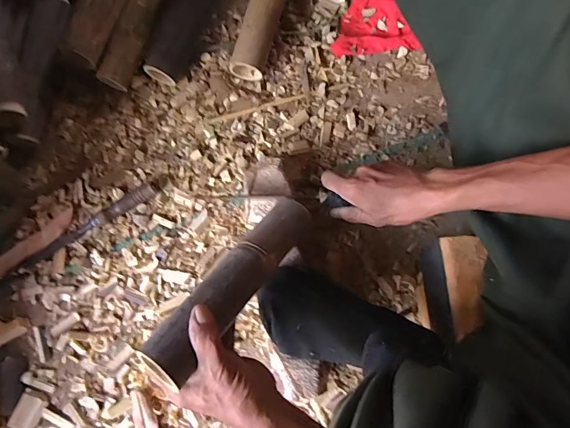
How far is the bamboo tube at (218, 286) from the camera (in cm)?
44.6
